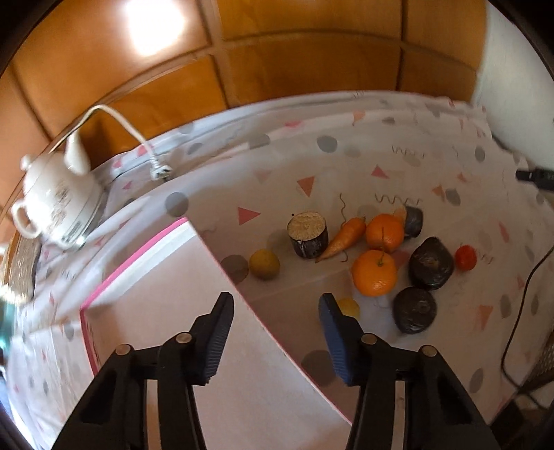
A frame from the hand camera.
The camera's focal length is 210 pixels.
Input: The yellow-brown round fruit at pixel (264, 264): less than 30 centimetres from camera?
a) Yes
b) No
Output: a
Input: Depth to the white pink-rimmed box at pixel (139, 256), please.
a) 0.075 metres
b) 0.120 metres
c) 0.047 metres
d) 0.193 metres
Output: d
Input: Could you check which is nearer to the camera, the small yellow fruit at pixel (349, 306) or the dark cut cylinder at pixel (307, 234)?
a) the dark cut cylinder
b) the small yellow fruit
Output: b
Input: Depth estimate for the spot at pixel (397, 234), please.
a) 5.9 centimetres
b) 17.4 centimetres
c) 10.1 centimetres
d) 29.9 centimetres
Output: b
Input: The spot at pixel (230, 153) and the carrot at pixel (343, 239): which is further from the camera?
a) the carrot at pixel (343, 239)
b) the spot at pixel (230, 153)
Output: b
